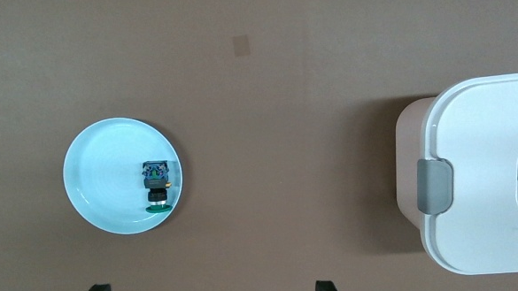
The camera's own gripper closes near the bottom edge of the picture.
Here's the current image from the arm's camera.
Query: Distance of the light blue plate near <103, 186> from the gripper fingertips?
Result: Around 43.8 cm to the light blue plate near <103, 186>.
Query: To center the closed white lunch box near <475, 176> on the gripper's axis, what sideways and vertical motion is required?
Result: In the gripper's own frame, pointing the fingers straight at the closed white lunch box near <475, 176> calls for a shift of 28.0 cm right and 2.2 cm up.
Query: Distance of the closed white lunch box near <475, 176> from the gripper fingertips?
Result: Around 36.0 cm to the closed white lunch box near <475, 176>.
